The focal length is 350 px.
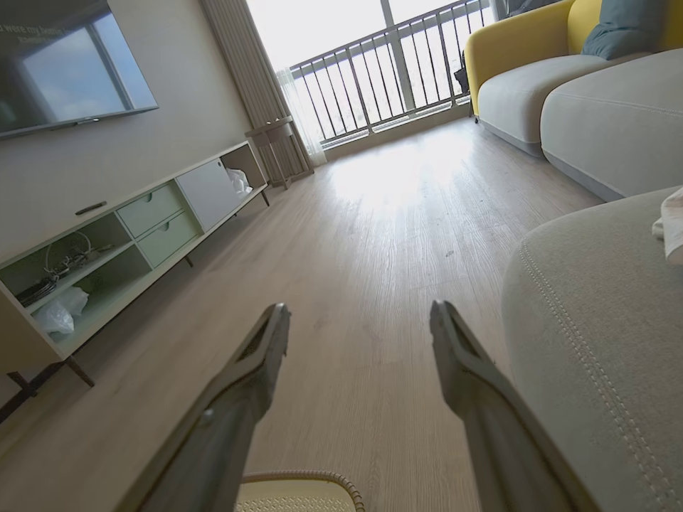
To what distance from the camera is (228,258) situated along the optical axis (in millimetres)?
1963

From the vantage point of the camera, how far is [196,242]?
1.865 m

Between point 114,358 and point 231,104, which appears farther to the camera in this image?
point 231,104

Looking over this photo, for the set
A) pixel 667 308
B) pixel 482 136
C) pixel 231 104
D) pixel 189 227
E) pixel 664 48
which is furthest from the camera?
pixel 231 104

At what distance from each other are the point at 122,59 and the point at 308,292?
6.261 feet

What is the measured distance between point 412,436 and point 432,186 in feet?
4.658

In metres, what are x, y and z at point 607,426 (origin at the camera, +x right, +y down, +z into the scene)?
(0.185, 0.118, 0.233)

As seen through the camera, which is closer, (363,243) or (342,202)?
(363,243)

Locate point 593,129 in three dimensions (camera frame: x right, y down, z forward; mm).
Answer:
(735, -370, 989)

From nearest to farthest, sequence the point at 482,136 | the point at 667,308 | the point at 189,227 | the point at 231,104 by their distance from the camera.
the point at 667,308 → the point at 189,227 → the point at 482,136 → the point at 231,104

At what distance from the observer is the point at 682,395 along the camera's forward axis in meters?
0.207

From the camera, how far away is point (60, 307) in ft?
4.175

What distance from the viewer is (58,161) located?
1651mm

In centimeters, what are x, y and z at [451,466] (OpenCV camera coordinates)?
(18.1, 34.9, 57.1)

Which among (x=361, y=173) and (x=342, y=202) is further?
(x=361, y=173)

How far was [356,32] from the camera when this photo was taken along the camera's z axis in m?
3.305

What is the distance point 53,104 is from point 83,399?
132.9 cm

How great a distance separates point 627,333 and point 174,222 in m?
1.838

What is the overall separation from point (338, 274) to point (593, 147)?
91.3cm

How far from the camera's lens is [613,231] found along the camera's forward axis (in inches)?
14.57

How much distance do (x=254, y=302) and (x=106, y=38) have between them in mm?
1829

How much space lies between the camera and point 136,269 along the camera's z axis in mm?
1580

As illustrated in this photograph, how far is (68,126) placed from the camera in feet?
5.566
